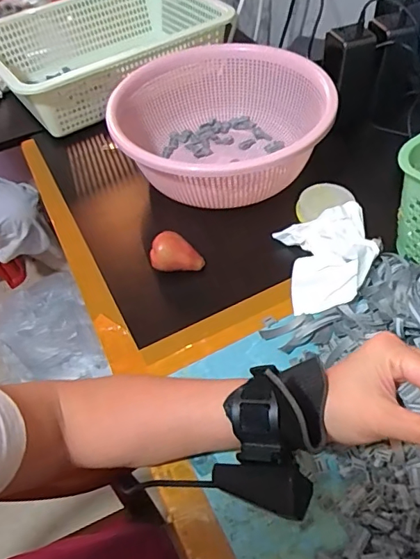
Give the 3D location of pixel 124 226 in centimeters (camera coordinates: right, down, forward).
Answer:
(-11.5, -7.1, 63.3)

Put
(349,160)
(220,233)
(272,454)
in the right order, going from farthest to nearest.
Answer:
(349,160) > (220,233) > (272,454)

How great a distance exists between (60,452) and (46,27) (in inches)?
30.41

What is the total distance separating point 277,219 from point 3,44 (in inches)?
23.64

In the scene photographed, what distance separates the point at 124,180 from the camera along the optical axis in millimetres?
693

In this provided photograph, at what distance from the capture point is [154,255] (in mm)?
535

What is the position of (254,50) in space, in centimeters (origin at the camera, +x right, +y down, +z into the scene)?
(6.7, -34.3, 70.0)

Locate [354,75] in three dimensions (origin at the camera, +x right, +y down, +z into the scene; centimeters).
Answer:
(20.9, -29.4, 67.3)

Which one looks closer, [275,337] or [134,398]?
[134,398]

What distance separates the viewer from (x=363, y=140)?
74.7 cm

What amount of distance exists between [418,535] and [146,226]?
0.45m

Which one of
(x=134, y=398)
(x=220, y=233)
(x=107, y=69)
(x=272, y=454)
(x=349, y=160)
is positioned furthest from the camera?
(x=349, y=160)

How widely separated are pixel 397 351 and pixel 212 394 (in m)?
0.14

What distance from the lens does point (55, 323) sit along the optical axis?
1.21 m

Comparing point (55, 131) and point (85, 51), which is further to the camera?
point (85, 51)

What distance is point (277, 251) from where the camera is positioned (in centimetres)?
56.8

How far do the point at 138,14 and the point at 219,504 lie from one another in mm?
922

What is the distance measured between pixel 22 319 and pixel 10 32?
2.163 ft

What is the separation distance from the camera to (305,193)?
612mm

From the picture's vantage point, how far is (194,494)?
15.33 inches

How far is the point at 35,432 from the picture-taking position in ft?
1.22

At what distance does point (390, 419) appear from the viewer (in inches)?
12.05

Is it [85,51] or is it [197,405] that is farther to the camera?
[85,51]
